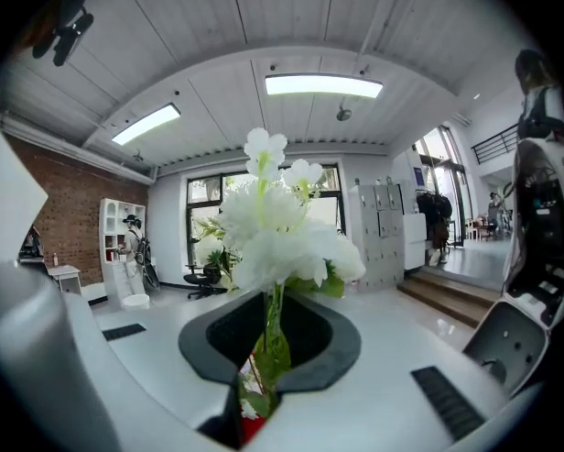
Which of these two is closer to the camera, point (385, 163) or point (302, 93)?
point (302, 93)

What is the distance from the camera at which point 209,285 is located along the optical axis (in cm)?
231.5

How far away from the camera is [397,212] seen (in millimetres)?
2093

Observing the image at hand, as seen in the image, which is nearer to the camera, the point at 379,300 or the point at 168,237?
the point at 379,300

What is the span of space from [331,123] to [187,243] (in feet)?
12.88

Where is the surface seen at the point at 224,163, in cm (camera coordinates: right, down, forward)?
(-123.8, -135.3, 271.1)

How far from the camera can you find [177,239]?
2.67m

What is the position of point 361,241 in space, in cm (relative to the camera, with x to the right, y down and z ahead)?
(133.3, 26.7, 216.9)

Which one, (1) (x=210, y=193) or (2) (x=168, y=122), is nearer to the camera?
(2) (x=168, y=122)

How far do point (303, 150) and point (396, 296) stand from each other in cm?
309.1

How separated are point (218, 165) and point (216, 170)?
0.18 meters

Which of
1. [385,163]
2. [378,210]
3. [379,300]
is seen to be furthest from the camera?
[385,163]

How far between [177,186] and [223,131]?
1813mm

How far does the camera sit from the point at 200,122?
5.365ft

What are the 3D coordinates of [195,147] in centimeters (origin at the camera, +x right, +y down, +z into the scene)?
(-170.3, -155.5, 222.5)

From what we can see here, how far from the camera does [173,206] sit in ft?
8.85

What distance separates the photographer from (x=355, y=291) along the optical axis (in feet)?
7.27

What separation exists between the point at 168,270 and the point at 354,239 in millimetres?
4107

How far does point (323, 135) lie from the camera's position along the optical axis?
2304mm

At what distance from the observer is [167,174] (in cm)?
265.0

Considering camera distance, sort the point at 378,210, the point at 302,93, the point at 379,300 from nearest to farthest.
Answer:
the point at 302,93 → the point at 379,300 → the point at 378,210

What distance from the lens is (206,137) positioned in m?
2.04

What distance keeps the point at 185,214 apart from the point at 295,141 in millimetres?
2974
